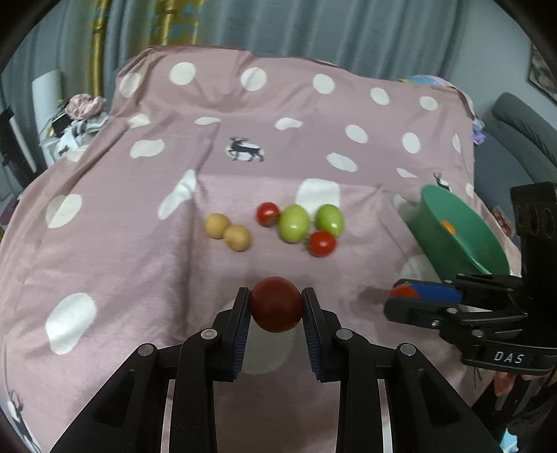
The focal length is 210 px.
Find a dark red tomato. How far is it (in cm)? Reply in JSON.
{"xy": [322, 243], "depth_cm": 22.3}
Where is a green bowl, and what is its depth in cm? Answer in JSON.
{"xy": [436, 241], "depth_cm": 21.0}
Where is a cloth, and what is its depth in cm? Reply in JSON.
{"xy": [111, 263], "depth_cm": 17.1}
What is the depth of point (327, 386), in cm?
14.1
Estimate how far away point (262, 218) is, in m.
0.238
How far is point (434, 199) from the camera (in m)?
0.300
